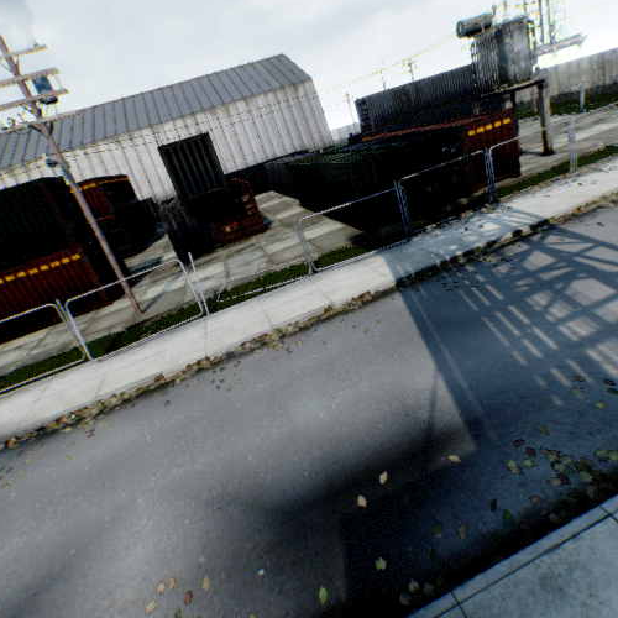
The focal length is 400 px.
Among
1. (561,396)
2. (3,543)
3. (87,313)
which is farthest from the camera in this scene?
(87,313)

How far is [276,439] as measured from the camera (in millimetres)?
7263

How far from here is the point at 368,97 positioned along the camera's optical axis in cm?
3285

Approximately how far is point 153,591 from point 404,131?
81.8 ft

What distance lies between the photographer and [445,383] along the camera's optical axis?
7127mm

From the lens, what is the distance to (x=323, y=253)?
1596 cm

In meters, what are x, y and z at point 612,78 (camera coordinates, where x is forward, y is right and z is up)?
(32.54, 26.74, 20.33)

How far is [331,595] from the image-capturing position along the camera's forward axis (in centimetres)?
468

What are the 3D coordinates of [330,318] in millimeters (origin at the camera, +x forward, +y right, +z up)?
(10896, 610, -220)

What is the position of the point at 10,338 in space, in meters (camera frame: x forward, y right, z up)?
(18.18, -13.22, -1.21)

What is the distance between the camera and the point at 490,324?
8.29 m

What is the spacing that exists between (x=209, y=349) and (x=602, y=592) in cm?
923

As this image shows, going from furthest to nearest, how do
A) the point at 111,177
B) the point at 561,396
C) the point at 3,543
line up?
the point at 111,177 > the point at 3,543 > the point at 561,396

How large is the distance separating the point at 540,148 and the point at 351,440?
22256 mm

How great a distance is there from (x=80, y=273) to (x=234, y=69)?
5547 cm

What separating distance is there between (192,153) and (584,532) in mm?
20313

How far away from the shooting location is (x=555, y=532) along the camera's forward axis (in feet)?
14.0

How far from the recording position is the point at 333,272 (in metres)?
13.5

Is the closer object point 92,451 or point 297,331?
point 92,451

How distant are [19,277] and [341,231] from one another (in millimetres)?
14178

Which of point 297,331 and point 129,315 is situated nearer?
point 297,331

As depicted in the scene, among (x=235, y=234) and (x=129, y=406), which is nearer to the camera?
(x=129, y=406)

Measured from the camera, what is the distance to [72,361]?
1384 centimetres
